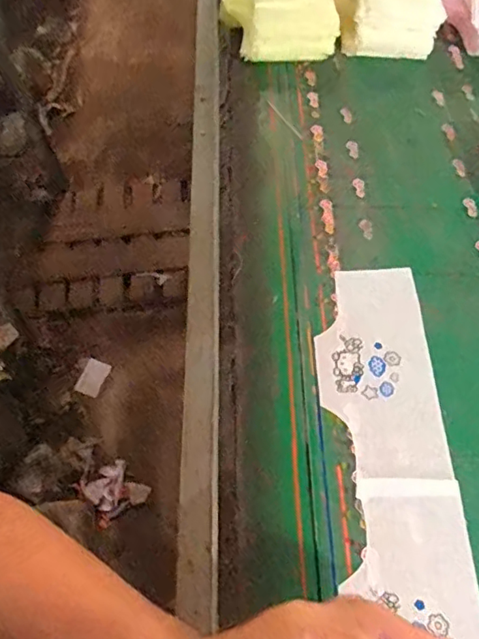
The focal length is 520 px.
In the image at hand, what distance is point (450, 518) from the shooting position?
0.53 metres

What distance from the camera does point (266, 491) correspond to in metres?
0.56

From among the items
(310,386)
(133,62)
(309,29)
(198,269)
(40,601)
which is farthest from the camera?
(133,62)

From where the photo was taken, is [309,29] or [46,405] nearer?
[309,29]

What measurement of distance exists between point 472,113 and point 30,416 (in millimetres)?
1321

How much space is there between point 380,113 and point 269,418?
1.729ft

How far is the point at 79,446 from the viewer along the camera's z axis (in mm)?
1444

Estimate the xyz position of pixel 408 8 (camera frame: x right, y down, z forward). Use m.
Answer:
(0.268, -0.496, 0.844)

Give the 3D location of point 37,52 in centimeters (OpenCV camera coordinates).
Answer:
(-75.1, -99.0, 194.2)

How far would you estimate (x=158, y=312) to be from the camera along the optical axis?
5.268 feet

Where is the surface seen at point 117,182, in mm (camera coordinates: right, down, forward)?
(-437, -489, 1869)

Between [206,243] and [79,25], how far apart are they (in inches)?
71.57

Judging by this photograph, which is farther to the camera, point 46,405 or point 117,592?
point 46,405

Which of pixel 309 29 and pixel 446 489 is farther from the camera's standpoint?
pixel 309 29

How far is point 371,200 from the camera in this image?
74.4cm

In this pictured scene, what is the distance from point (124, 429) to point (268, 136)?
95.5 cm

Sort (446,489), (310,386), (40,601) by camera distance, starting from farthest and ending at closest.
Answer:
(310,386), (446,489), (40,601)

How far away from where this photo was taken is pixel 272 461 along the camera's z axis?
57.4 centimetres

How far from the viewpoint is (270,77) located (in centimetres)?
85.6

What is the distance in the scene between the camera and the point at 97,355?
1.55 meters

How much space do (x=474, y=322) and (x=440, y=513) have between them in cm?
24.7

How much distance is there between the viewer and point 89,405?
1.50 m

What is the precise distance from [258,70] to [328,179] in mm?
252
